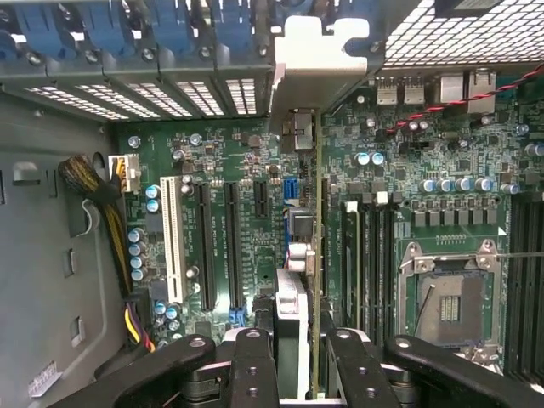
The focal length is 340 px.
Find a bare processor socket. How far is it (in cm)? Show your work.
Location: (446, 297)
Edges: (399, 294), (500, 294)
Apparent size = 500 − 399 = 101 px
Physical size ≈ 7.6 cm
Distance from the camera = focal length × physical size ÷ apparent size = 340 × 7.6 ÷ 101 = 25.6 cm
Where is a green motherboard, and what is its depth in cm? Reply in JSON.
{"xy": [256, 154], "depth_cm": 23.2}
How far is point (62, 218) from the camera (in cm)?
17.4
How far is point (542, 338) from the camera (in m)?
0.250
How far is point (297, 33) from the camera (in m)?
0.097
